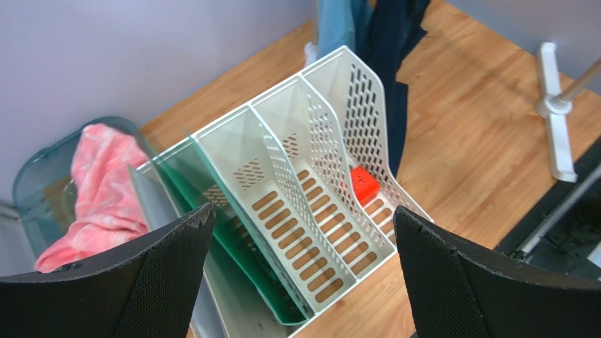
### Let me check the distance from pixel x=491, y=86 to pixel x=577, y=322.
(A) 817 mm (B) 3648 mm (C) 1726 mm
(A)

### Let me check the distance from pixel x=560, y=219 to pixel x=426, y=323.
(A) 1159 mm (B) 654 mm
(B)

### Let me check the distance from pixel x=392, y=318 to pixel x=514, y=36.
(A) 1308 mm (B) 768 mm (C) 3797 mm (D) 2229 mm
(B)

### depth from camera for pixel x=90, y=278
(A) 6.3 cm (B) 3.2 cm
(A)

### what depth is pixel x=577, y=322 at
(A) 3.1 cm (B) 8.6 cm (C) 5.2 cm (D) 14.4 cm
(C)

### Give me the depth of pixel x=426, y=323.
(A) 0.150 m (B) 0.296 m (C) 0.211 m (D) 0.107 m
(D)

